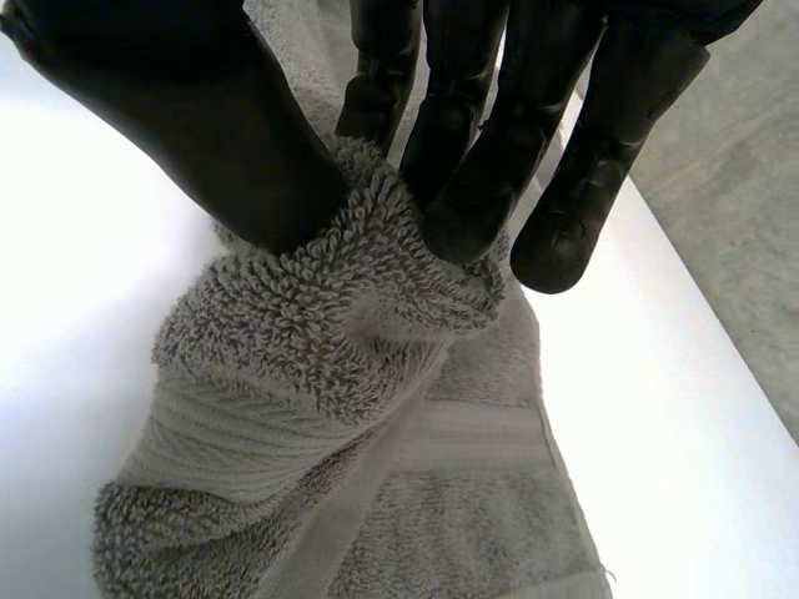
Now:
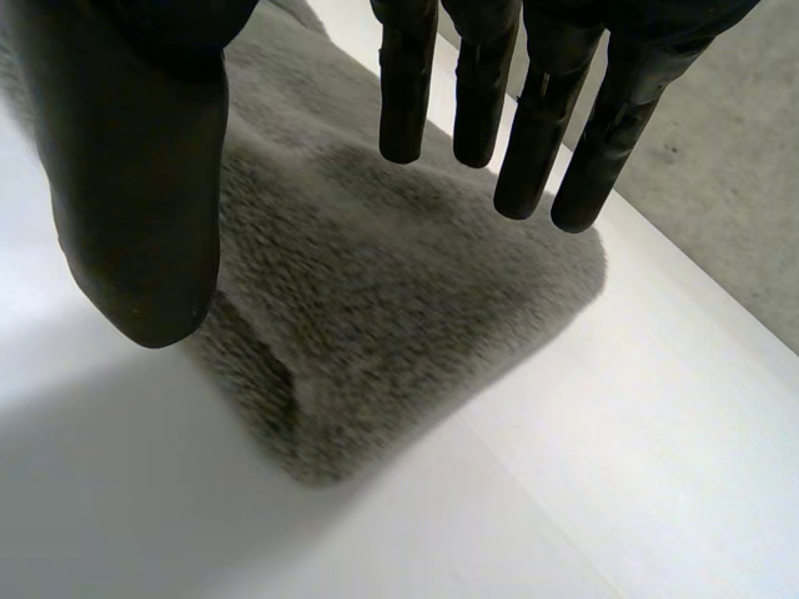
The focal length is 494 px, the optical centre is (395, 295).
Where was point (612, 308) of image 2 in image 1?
[654, 473]
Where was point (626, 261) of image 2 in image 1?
[698, 420]
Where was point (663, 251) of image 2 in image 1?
[755, 417]
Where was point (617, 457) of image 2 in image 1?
out of view
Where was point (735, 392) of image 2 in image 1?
out of view
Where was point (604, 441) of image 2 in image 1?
out of view
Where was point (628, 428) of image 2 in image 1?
out of view
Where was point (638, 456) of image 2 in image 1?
out of view
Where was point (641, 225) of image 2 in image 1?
[740, 380]
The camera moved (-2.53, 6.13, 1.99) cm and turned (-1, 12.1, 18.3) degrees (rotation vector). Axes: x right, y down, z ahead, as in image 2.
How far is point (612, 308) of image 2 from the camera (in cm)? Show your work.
Match in image 1: (654, 473)
Lens distortion: small
Corrected for the turn = (654, 473) rotated by (1, -12.1, -18.3) degrees = (569, 382)
Parallax in y = 382 - 308 = 74 px
Pixels from centre = 382 - 295 = 87 px
Depth = (focal length * move down - pixels from centre * move ahead) / parallax = (494 * 6.13 - 87 * 1.99) / 74 = (3028.22 - 173.13) / 74 = 2855.09 / 74 = 38.6 cm
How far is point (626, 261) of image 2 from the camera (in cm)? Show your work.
Match in image 1: (698, 420)
Lens distortion: small
Corrected for the turn = (698, 420) rotated by (1, -12.1, -18.3) degrees = (589, 323)
Parallax in y = 323 - 261 = 62 px
Pixels from centre = 323 - 295 = 28 px
Depth = (focal length * move down - pixels from centre * move ahead) / parallax = (494 * 6.13 - 28 * 1.99) / 62 = (3028.22 - 55.72) / 62 = 2972.5 / 62 = 47.9 cm
